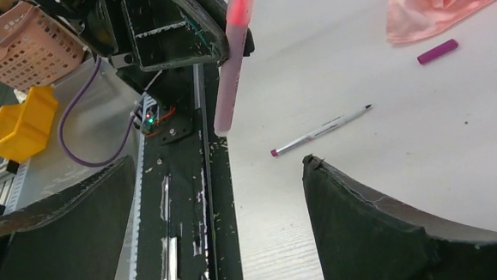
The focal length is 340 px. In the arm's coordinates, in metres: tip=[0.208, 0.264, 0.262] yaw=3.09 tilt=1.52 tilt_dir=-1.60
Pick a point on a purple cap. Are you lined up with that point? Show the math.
Purple cap: pixel (448, 46)
Where the gripper would land if lowered straight down: (343, 271)
Gap right in the image ≈ 0.171 m
Gap up in the image ≈ 0.222 m
Image right, in the arm's axes = (cos(yaw), sin(yaw)) = (cos(3.09), sin(3.09)) = (-0.999, 0.052)
Image up, in the arm's axes = (-sin(yaw), cos(yaw)) = (-0.052, -0.999)
Move = gap right × image right + gap up × image up = 0.171 × (-0.999, 0.052) + 0.222 × (-0.052, -0.999) = (-0.182, -0.213) m
New position = tip + move = (0.208, 0.264) + (-0.182, -0.213) = (0.026, 0.051) m
Length of the move = √((-0.182)² + (-0.213)²) = 0.280 m
Lined up (within 0.02 m)? 0.280 ≥ 0.02, so no
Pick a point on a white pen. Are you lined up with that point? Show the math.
White pen: pixel (343, 119)
Where the gripper would land if lowered straight down: (343, 271)
Gap right in the image ≈ 0.037 m
Gap up in the image ≈ 0.171 m
Image right, in the arm's axes = (cos(yaw), sin(yaw)) = (cos(3.09), sin(3.09)) = (-0.999, 0.052)
Image up, in the arm's axes = (-sin(yaw), cos(yaw)) = (-0.052, -0.999)
Move = gap right × image right + gap up × image up = 0.037 × (-0.999, 0.052) + 0.171 × (-0.052, -0.999) = (-0.046, -0.169) m
New position = tip + move = (0.208, 0.264) + (-0.046, -0.169) = (0.162, 0.095) m
Length of the move = √((-0.046)² + (-0.169)²) = 0.175 m
Lined up (within 0.02 m)? 0.175 ≥ 0.02, so no
